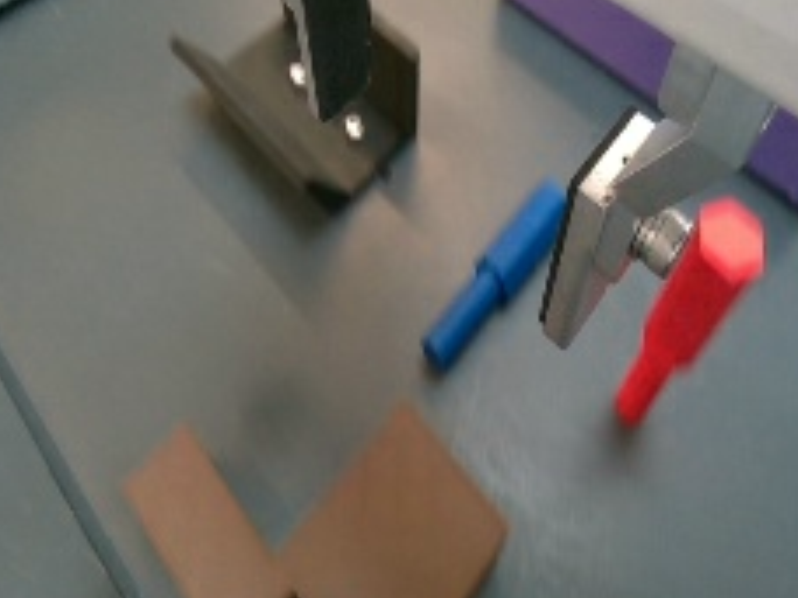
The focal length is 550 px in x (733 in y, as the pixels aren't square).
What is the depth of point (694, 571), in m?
0.234
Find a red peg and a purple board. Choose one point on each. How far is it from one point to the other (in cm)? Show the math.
Red peg: at (726, 250), depth ≈ 18.0 cm
Purple board: at (792, 155), depth ≈ 30.2 cm
Offset across the image ≈ 11.8 cm
Depth offset = 30.2 − 18.0 = 12.2 cm
Straight-line distance = √(offset across the image² + depth offset²) = √(11.8² + 12.2²) = 17.0 cm
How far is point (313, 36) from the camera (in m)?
0.160
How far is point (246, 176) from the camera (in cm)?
32.2
